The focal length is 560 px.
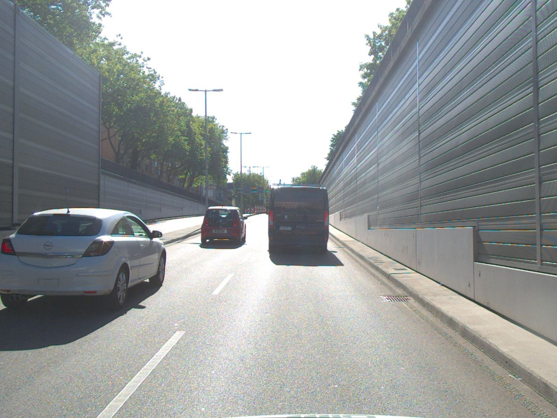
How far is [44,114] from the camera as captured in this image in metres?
12.7

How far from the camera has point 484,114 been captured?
322 inches

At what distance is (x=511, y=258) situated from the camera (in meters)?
7.19

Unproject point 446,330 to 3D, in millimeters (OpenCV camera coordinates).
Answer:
(2181, 1496, 7211)

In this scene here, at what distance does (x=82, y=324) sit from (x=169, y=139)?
208 ft

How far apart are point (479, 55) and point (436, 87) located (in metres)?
2.51

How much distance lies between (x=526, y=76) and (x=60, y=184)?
1074 cm

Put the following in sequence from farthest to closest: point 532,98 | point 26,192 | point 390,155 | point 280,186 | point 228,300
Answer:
point 280,186 → point 390,155 → point 26,192 → point 228,300 → point 532,98

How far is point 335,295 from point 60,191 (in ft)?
24.3

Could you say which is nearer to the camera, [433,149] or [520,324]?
[520,324]

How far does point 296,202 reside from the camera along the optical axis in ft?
59.5

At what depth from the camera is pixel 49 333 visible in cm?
696

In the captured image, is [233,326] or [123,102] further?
[123,102]

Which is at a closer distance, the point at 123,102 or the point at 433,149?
the point at 433,149

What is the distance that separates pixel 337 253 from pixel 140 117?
4613cm

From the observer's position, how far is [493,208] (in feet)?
25.6

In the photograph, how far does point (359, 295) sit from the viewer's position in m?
10.1

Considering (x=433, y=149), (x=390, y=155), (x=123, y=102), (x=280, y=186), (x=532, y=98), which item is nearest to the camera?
(x=532, y=98)

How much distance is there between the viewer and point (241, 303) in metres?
9.13

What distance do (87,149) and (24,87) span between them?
3650mm

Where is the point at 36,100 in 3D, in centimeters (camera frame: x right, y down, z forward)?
(-522, -224, 1235)

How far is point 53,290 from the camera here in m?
7.26

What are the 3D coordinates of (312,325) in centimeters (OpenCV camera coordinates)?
(45, 148, 748)
